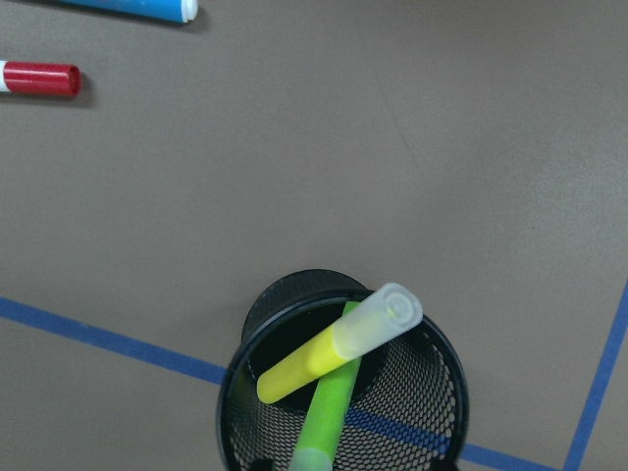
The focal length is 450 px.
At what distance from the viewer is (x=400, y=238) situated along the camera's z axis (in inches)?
10.15

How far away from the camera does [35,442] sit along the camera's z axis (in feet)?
0.79

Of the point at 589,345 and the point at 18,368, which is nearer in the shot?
the point at 18,368

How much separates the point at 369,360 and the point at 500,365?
81 millimetres

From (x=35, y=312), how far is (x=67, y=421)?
0.06m

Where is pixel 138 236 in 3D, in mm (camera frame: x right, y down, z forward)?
(-94, 2, 243)

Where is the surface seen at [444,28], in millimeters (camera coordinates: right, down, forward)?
(74, -116, 257)

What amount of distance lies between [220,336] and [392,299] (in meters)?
0.13

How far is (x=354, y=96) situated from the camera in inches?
9.94

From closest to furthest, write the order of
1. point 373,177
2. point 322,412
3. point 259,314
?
point 322,412 < point 259,314 < point 373,177

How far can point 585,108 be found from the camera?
0.876 feet

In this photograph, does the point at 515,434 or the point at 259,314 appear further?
the point at 515,434

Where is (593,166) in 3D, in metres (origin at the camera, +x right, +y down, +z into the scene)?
(0.166, -0.040, 0.268)

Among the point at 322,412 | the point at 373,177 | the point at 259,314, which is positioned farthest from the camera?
the point at 373,177

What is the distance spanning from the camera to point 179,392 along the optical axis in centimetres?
24.7

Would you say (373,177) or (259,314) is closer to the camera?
(259,314)

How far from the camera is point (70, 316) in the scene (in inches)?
9.46

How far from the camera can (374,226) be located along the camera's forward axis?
10.08 inches

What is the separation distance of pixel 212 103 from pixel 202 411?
0.17 metres

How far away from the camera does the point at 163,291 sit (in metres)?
0.24

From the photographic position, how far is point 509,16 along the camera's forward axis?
26.1cm

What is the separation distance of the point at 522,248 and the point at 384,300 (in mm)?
151

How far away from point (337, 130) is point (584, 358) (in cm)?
20.1
